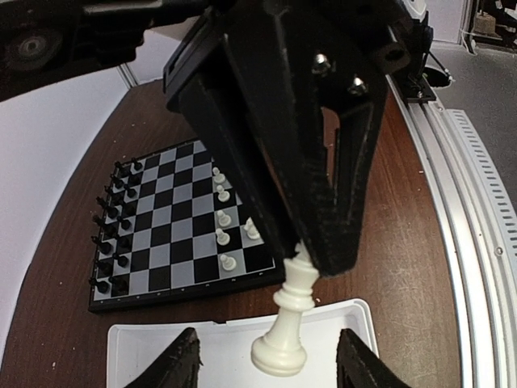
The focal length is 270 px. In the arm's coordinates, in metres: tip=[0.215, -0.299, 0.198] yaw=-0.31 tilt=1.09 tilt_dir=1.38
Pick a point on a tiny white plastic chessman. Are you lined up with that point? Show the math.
Tiny white plastic chessman: at (279, 355)
Where the gripper would land if lowered straight down: (269, 343)
Error right in the image: about 0.006 m
Error up in the image: about -0.006 m
Image right, in the arm's axes = (cos(yaw), sin(yaw)) = (cos(-0.31), sin(-0.31)) = (0.952, -0.305)
Image up, in the arm's axes = (-sin(yaw), cos(yaw)) = (0.305, 0.952)
Move = error right * image right + error up * image up = 0.006 * (0.952, -0.305) + (-0.006) * (0.305, 0.952) = (0.004, -0.008) m
Goal = tip + move = (0.215, -0.299) + (0.004, -0.008) = (0.219, -0.307) m
Distance to move = sqrt(0.004^2 + (-0.008)^2) = 0.009 m
Lined up (within 0.02 m)? 0.009 < 0.02, so yes
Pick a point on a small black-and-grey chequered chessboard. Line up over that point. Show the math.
Small black-and-grey chequered chessboard: at (173, 255)
Where the gripper would land if lowered straight down: (269, 343)
Error right in the image: about -0.162 m
Error up in the image: about 0.129 m
Image right, in the arm's axes = (cos(yaw), sin(yaw)) = (cos(-0.31), sin(-0.31)) = (0.952, -0.305)
Image up, in the arm's axes = (-sin(yaw), cos(yaw)) = (0.305, 0.952)
Move = error right * image right + error up * image up = -0.162 * (0.952, -0.305) + 0.129 * (0.305, 0.952) = (-0.115, 0.172) m
Goal = tip + move = (0.215, -0.299) + (-0.115, 0.172) = (0.100, -0.127) m
Distance to move = sqrt((-0.115)^2 + 0.172^2) = 0.207 m
Lined up before the move (within 0.02 m)? 0.207 >= 0.02, so no
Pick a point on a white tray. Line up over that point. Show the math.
White tray: at (135, 345)
Where the gripper would land if lowered straight down: (269, 343)
Error right in the image: about -0.204 m
Error up in the image: about 0.011 m
Image right, in the arm's axes = (cos(yaw), sin(yaw)) = (cos(-0.31), sin(-0.31)) = (0.952, -0.305)
Image up, in the arm's axes = (-sin(yaw), cos(yaw)) = (0.305, 0.952)
Move = error right * image right + error up * image up = -0.204 * (0.952, -0.305) + 0.011 * (0.305, 0.952) = (-0.191, 0.073) m
Goal = tip + move = (0.215, -0.299) + (-0.191, 0.073) = (0.024, -0.226) m
Distance to move = sqrt((-0.191)^2 + 0.073^2) = 0.204 m
Lined up before the move (within 0.02 m)? 0.204 >= 0.02, so no
